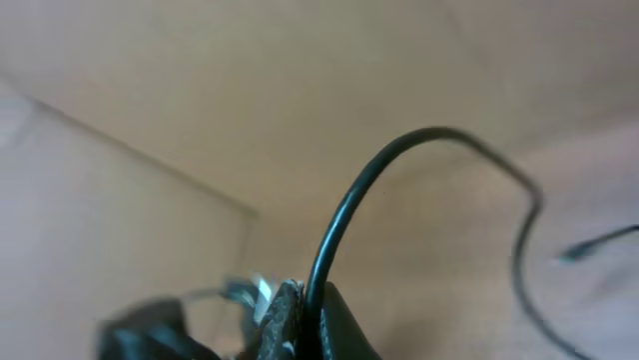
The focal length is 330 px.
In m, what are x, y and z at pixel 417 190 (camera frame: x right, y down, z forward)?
(0.200, 0.024, 0.639)

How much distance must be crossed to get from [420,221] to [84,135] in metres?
0.88

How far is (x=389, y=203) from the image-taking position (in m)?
0.68

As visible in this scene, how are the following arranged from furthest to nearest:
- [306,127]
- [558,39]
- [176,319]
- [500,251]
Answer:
[306,127] > [500,251] > [558,39] > [176,319]

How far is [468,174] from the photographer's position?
1.865ft

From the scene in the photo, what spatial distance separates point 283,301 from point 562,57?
0.45 metres

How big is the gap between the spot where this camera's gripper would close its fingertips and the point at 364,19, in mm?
375

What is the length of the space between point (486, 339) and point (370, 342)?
199 mm

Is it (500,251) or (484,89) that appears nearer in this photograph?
(484,89)

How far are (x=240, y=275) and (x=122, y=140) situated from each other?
52.6 centimetres

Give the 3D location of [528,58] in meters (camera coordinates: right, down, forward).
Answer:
(0.253, -0.143, 0.383)

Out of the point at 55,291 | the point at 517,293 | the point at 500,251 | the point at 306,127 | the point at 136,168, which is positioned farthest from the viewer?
the point at 136,168

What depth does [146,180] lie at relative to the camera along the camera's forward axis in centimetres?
94.5

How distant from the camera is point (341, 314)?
0.07 metres

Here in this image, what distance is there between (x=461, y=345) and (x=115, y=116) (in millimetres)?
834

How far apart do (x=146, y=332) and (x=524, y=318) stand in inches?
17.01

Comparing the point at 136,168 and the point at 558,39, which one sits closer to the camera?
the point at 558,39

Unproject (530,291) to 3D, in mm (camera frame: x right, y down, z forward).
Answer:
(278, 147, 417)

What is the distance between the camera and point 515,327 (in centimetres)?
41.1

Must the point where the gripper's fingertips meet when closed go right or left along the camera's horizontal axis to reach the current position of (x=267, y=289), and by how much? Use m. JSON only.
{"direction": "left", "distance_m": 0.049}

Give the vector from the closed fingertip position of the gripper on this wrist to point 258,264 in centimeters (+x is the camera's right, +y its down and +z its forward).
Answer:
(-17.6, 22.4, 87.9)

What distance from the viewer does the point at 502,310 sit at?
0.43 meters

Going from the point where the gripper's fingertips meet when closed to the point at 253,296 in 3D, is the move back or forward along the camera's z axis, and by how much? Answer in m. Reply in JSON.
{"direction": "forward", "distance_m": 0.223}

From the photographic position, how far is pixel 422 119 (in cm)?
51.7

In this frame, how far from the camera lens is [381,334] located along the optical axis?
1.810ft

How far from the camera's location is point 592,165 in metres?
0.43

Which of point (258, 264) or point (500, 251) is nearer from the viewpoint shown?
point (500, 251)
